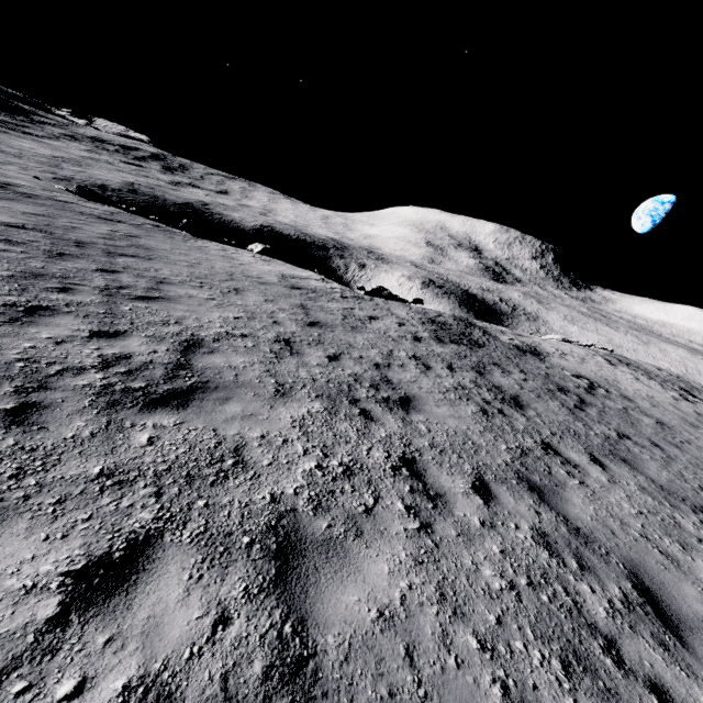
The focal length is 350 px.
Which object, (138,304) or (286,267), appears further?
(286,267)

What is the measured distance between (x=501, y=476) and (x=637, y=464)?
490 centimetres

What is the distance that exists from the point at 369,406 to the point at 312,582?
3.60 meters

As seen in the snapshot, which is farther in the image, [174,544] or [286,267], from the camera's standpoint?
[286,267]

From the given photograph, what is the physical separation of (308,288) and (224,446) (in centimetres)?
1163

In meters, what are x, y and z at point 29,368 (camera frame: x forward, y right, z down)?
(3.83, -3.51, 0.19)

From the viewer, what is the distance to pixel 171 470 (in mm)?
3162

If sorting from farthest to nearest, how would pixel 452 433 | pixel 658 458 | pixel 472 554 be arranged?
pixel 658 458 → pixel 452 433 → pixel 472 554

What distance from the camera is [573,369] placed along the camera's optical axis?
1653 centimetres

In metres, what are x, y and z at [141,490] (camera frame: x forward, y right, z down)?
(2.85, -1.70, 1.13)

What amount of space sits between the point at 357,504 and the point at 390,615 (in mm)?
1095

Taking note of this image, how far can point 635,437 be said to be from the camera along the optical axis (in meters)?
9.62

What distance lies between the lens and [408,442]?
524cm

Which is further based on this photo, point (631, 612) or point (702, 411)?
point (702, 411)

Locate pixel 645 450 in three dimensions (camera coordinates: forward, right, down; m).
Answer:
(8.85, 7.40, 2.50)

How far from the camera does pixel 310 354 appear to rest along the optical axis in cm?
747

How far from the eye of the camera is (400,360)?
31.0 feet

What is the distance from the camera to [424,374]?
905 cm

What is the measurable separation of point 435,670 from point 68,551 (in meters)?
2.46

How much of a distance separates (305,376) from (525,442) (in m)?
4.54

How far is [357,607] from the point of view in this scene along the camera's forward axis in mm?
2494

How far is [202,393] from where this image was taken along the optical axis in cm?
462

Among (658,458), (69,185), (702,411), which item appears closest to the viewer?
(658,458)
